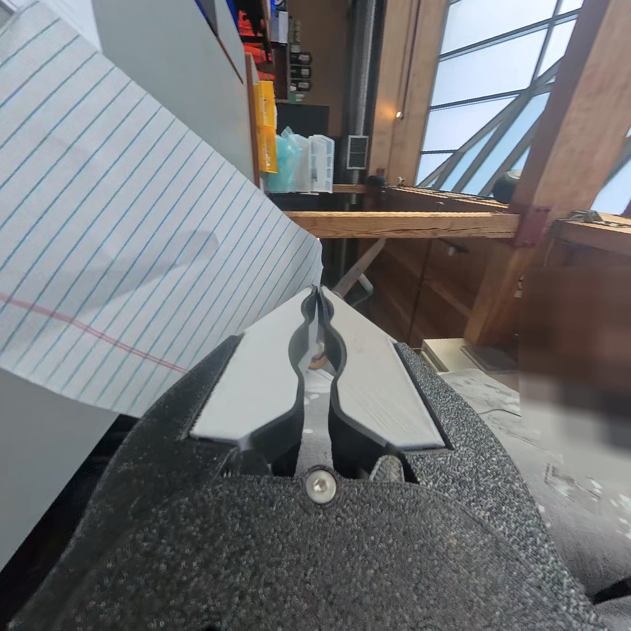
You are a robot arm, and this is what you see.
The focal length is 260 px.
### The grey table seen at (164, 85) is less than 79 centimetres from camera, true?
yes

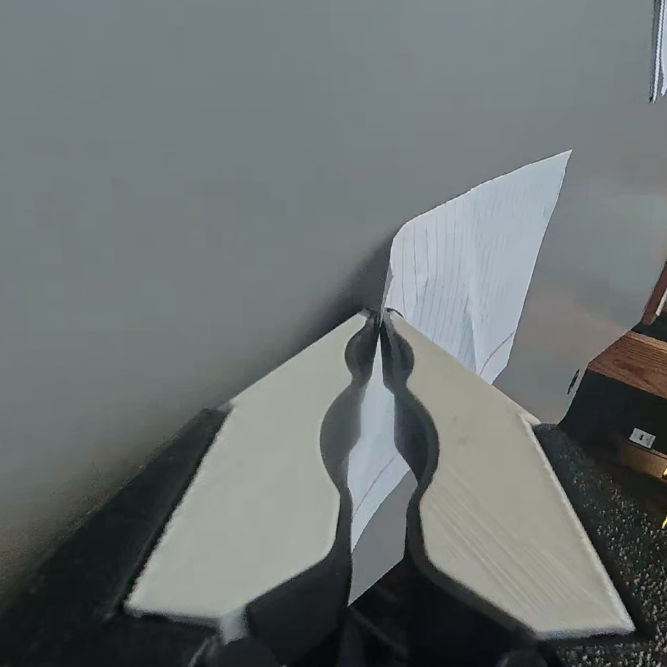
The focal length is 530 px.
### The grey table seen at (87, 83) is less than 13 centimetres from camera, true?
yes

